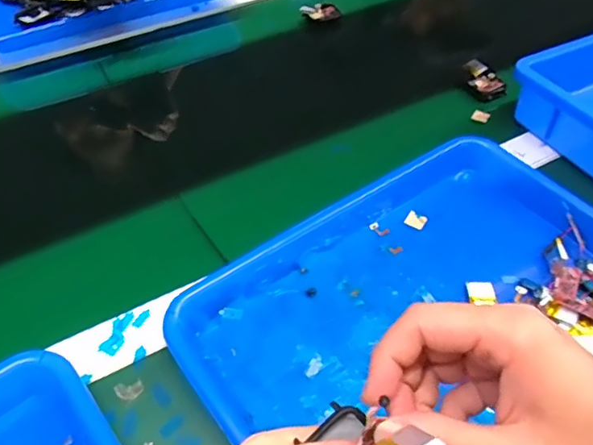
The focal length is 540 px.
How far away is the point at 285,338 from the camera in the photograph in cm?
38.1

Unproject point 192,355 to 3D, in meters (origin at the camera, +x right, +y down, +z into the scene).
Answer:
(-0.067, 0.086, 0.351)

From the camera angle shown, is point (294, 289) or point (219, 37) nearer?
point (294, 289)

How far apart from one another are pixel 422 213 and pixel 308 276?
0.120 meters

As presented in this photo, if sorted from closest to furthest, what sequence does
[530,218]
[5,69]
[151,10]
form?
[530,218] → [5,69] → [151,10]

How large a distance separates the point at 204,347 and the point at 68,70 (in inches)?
18.05

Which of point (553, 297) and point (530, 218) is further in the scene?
point (530, 218)

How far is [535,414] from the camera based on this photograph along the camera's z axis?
0.696 feet

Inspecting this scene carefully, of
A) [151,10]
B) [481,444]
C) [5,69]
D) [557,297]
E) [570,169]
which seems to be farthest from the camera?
[151,10]

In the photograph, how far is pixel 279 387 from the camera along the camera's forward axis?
1.170ft

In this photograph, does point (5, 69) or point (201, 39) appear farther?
point (201, 39)

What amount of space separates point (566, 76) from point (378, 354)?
1.993ft

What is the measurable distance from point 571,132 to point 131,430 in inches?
17.22

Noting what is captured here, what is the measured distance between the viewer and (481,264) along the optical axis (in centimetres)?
43.7

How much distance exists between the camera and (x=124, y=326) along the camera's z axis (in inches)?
15.43

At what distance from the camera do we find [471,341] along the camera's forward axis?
0.223m

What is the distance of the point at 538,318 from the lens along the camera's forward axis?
220 millimetres

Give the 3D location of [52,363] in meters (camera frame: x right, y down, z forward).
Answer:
(-0.154, 0.089, 0.339)

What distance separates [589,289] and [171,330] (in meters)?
0.300

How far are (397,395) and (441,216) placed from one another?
0.814 feet

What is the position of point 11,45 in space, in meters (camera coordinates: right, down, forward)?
(-0.329, -0.204, 0.613)

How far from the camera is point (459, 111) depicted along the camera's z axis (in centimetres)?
57.6

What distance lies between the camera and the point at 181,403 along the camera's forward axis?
357 mm
